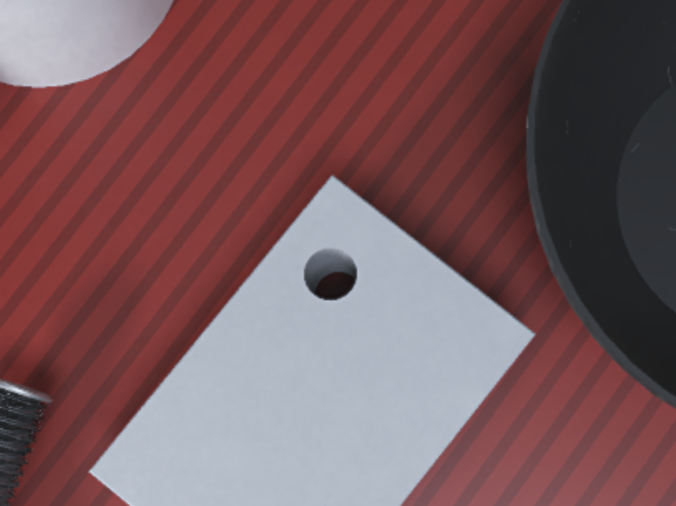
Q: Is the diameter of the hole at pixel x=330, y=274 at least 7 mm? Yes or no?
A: Yes.
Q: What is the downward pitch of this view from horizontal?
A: 80 degrees.
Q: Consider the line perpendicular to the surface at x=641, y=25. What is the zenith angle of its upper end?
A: 56 degrees.
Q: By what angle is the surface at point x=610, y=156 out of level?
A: 46 degrees.
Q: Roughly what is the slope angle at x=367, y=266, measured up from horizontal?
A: 0 degrees.
